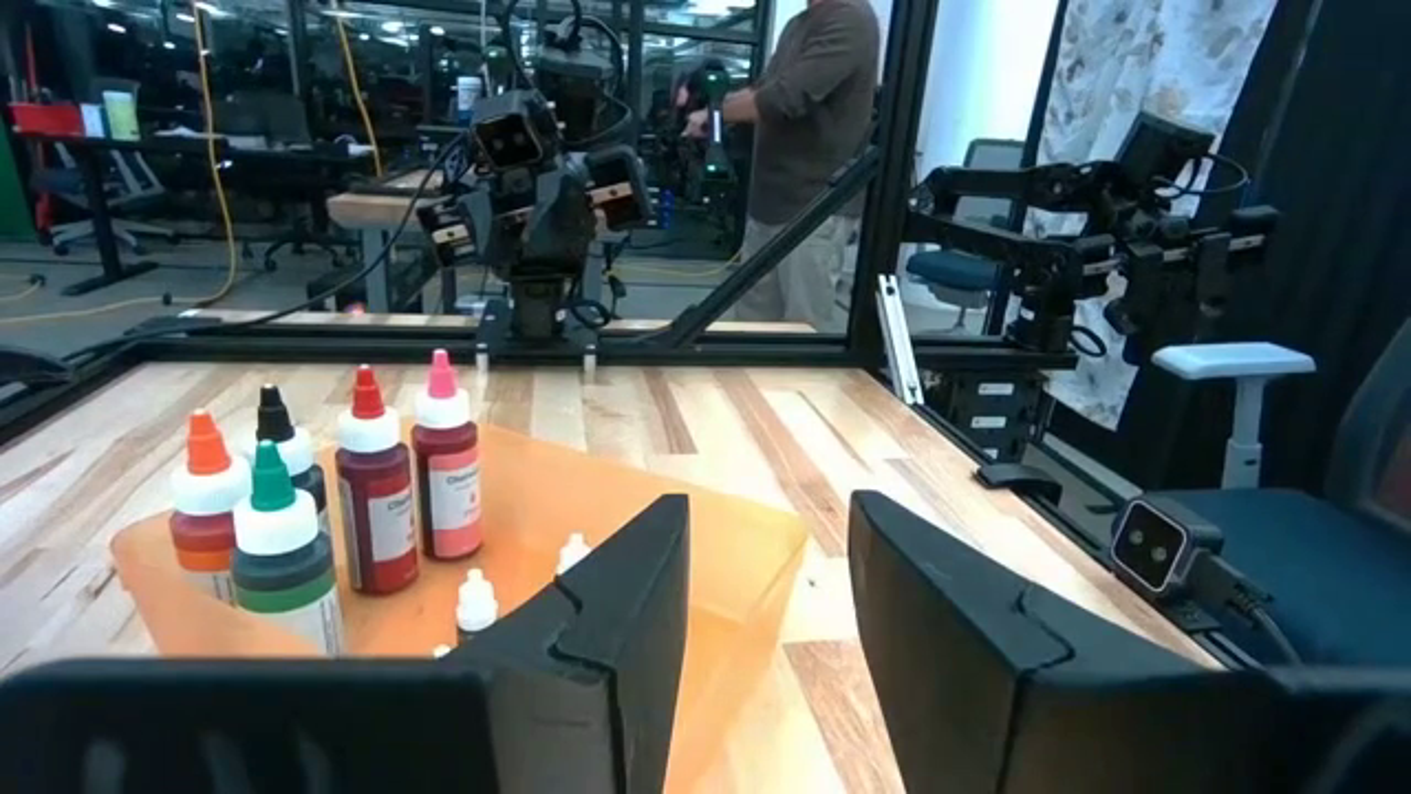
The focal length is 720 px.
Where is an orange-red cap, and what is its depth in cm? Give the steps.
Position in the image: (208, 459)
Edge pixels: (209, 413), (209, 473)
Span in pixels = 473 - 413 = 60 px
True span ≈ 2.5 cm
Distance from the camera = focal length · true span / span in pixels = 720 · 2.5 / 60 = 30.0 cm
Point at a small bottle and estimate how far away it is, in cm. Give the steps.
Position in the image: (444, 433)
Edge pixels: (440, 349), (451, 558)
Span in pixels = √((451 - 440)² + (558 - 349)²) = 209 px
True span ≈ 12.1 cm
Distance from the camera = focal length · true span / span in pixels = 720 · 12.1 / 209 = 41.7 cm
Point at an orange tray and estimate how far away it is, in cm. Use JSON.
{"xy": [561, 492], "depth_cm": 41.6}
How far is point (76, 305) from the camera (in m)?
3.14
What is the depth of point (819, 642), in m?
0.38
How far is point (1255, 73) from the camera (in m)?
1.89
